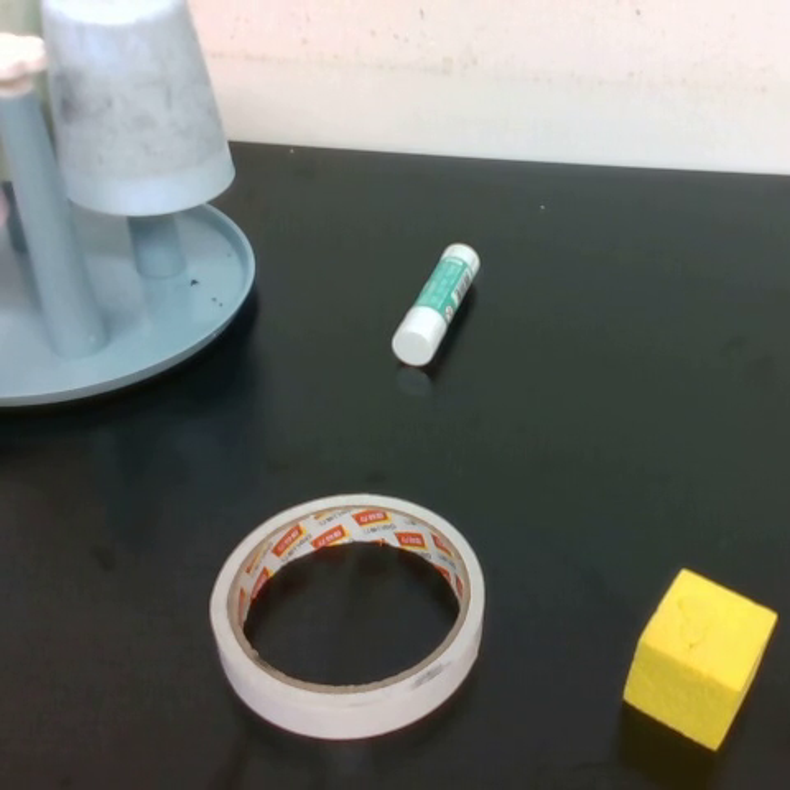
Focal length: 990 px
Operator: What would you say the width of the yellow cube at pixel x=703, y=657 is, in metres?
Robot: Best guess: 0.035 m.
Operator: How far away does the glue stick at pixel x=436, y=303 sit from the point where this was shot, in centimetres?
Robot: Close to 47.9 cm.
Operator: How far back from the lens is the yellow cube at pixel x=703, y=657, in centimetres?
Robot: 31.3 cm or so.
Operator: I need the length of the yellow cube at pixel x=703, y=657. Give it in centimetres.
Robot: Approximately 5.0 cm.
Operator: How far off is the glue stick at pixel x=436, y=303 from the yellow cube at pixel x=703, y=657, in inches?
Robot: About 9.1 in, straight-line.
